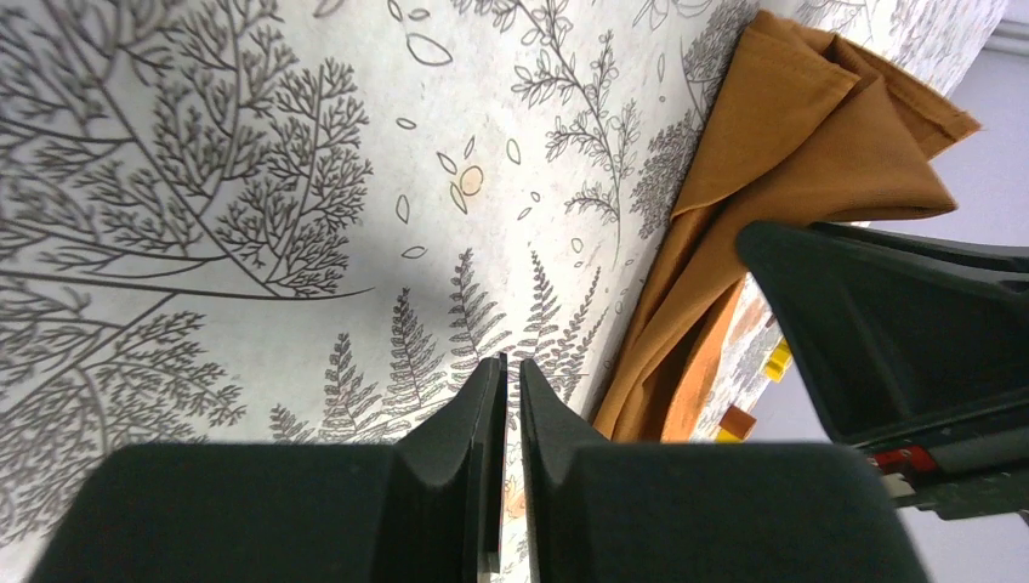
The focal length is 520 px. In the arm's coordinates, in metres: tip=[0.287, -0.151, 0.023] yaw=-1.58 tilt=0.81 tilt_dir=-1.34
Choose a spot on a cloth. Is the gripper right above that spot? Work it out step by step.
Cloth: pixel (826, 132)
Going straight down, the gripper lands at: (476, 338)
Gap right in the image: about 0.141 m
Gap up in the image: about 0.034 m
Image right, in the arm's axes = (cos(yaw), sin(yaw)) = (cos(-1.58), sin(-1.58)) = (-0.009, -1.000)
Image up, in the arm's axes = (-sin(yaw), cos(yaw)) = (1.000, -0.009)
Move = gap right * image right + gap up * image up = 0.141 * (-0.009, -1.000) + 0.034 * (1.000, -0.009) = (0.033, -0.141) m
New position = tip + move = (0.287, -0.151) + (0.033, -0.141) = (0.320, -0.292) m
Length of the move = sqrt(0.033^2 + (-0.141)^2) = 0.145 m
Lined up (within 0.02 m)? 0.145 >= 0.02, so no
